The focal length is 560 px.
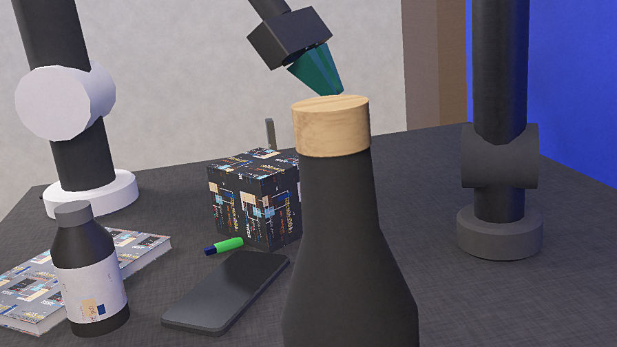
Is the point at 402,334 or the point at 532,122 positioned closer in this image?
the point at 402,334

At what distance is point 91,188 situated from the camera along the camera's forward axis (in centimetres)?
78.3

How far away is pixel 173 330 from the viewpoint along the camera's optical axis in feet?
1.617

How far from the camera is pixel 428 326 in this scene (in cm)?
46.0

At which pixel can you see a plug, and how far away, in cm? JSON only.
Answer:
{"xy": [224, 246], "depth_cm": 62.6}

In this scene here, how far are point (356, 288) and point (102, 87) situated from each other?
25.94 inches

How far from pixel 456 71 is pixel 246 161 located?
58.58 inches

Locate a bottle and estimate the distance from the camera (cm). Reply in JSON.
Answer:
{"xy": [87, 272], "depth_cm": 47.7}

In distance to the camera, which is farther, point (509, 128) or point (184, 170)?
point (184, 170)

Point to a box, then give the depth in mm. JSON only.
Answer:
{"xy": [257, 197], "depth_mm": 600}

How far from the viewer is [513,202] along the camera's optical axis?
1.778 ft

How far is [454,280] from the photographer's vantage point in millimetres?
524

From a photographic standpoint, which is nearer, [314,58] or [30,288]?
[30,288]

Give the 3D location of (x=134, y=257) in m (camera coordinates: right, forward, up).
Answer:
(-0.189, 0.609, -0.091)

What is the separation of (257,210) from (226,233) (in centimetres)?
8.0

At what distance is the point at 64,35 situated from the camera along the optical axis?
0.724m

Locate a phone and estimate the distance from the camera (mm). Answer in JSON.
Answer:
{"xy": [225, 293], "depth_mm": 527}

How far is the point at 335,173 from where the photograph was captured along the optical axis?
0.210 metres

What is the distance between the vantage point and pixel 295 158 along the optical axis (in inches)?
25.50

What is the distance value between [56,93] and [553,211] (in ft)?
2.065

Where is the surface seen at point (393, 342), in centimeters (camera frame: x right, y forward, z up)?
(3.4, 22.1, -6.7)
